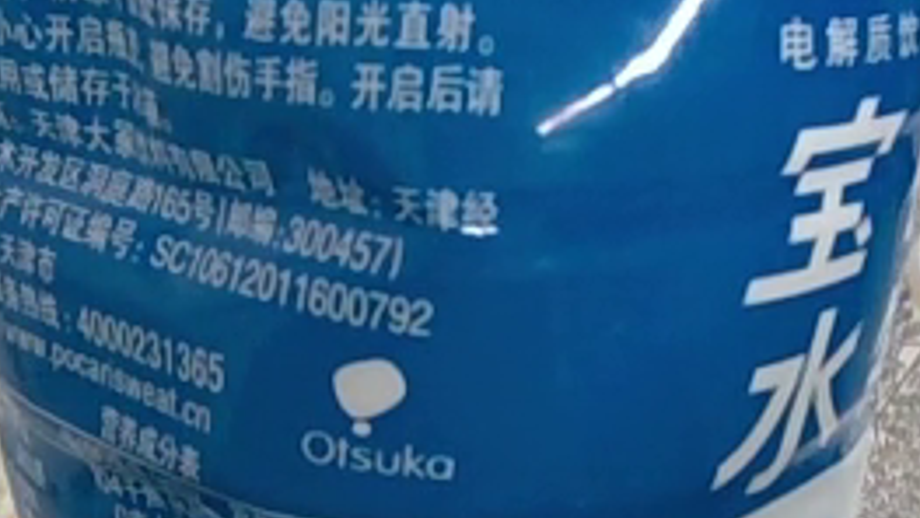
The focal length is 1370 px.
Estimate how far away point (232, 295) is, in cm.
6.6
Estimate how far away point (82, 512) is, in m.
0.081
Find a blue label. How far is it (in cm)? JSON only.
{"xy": [432, 285], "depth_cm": 6.2}
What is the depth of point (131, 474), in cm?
7.6
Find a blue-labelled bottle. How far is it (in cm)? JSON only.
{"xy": [432, 15], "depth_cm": 5.8}
